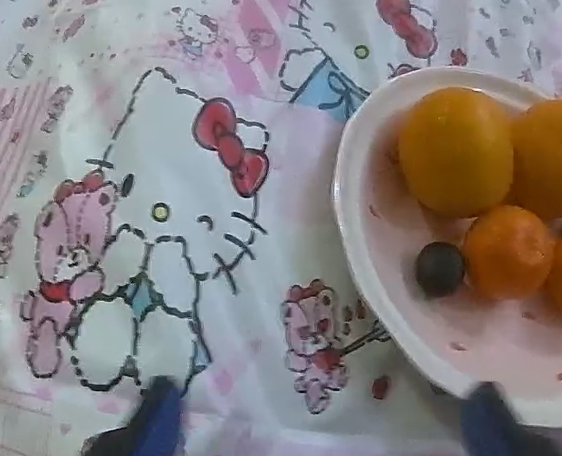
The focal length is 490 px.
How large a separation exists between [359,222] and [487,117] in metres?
0.075

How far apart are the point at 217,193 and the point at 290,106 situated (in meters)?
0.063

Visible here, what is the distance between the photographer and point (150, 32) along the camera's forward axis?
0.222m

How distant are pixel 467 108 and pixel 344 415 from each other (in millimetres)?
141

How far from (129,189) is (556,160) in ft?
0.647

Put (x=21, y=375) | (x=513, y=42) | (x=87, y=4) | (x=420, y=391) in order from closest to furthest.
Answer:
(x=21, y=375) < (x=420, y=391) < (x=87, y=4) < (x=513, y=42)

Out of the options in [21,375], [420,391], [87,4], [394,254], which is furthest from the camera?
[87,4]

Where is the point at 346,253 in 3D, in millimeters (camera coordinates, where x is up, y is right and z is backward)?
(-10, 25, -188)

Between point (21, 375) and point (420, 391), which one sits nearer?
point (21, 375)

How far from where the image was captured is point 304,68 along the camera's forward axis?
0.798 ft

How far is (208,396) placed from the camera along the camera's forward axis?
0.558 feet

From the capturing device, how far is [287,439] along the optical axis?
17.6 centimetres

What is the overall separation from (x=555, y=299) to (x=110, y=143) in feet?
0.722

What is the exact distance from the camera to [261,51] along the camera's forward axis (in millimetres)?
244

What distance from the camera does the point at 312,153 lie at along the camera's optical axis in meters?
0.224

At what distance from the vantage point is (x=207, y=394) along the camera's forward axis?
0.558ft

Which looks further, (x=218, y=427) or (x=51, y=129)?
(x=51, y=129)

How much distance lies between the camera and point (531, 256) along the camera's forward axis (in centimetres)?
19.3

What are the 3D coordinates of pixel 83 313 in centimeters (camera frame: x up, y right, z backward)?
(-3.1, -7.5, -17.3)

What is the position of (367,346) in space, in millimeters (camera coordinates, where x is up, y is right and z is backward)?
(-49, 35, -195)

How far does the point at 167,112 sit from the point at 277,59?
0.238ft

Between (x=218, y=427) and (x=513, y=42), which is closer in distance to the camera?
(x=218, y=427)

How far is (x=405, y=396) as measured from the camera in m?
0.191
